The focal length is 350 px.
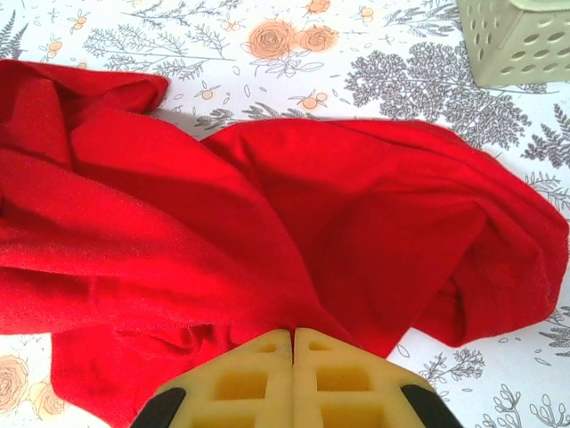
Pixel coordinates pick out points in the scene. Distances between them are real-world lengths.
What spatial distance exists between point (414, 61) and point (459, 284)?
0.185 m

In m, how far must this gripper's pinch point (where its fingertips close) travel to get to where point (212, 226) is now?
0.121

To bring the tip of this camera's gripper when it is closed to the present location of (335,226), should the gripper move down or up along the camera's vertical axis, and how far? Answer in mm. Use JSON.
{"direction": "up", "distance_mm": 27}

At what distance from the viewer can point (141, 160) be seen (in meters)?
0.235

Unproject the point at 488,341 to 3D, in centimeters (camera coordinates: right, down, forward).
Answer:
(12.8, 8.1, 21.8)

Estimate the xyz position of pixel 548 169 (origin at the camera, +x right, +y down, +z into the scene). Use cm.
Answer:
(18.8, -3.2, 24.8)

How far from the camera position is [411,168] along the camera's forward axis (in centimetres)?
24.3

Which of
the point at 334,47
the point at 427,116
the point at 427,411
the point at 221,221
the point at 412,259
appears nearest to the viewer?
the point at 427,411

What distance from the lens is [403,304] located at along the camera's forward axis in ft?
0.709

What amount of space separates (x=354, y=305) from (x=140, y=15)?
13.21 inches

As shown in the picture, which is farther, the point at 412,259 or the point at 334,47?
the point at 334,47

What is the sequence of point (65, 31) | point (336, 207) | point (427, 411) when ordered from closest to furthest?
point (427, 411)
point (336, 207)
point (65, 31)

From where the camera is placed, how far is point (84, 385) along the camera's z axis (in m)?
0.216

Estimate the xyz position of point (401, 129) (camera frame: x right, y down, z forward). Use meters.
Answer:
(0.084, -0.062, 0.255)

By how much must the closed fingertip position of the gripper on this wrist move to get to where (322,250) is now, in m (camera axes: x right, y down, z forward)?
(0.023, -0.011, 0.145)

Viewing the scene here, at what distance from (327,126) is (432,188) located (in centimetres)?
8.6

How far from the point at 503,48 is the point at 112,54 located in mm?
327

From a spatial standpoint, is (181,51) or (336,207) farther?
(181,51)

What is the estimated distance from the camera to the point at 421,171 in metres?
0.243

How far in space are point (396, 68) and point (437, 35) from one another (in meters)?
0.049

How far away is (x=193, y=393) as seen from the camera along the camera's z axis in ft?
0.202

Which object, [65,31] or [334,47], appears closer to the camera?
[334,47]

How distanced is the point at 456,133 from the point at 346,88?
9.3 centimetres

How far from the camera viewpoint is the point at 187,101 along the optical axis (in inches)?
11.80

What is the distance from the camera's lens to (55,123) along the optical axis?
260 mm

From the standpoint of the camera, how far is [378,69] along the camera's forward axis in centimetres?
29.0

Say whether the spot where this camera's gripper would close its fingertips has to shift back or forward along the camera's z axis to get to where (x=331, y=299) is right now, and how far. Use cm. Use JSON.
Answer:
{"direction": "forward", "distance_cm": 12.9}
